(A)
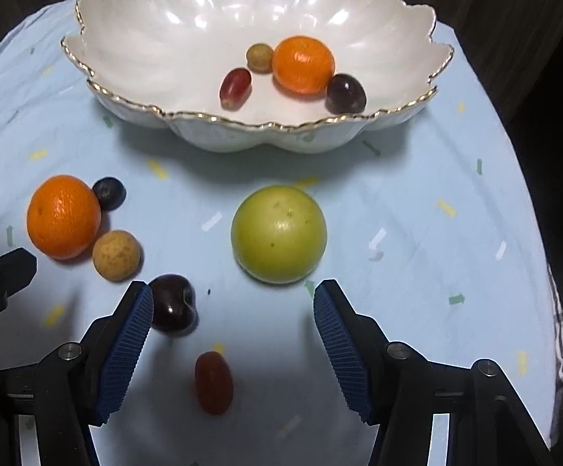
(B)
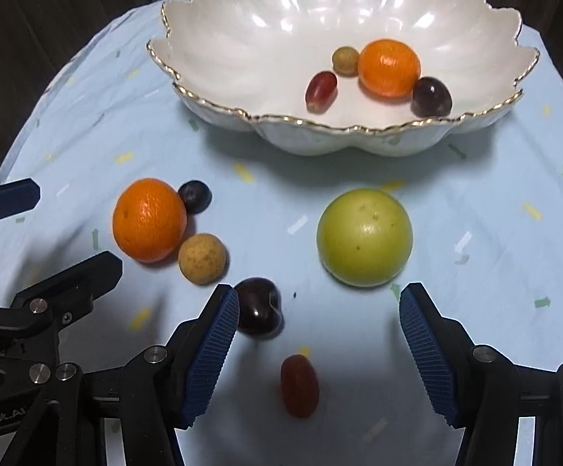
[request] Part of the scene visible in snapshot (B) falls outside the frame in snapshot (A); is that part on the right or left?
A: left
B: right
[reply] A
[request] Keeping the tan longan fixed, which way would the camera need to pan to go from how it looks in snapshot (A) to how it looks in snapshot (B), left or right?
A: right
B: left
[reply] B
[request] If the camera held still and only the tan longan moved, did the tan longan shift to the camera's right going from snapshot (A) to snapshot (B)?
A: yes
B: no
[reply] A
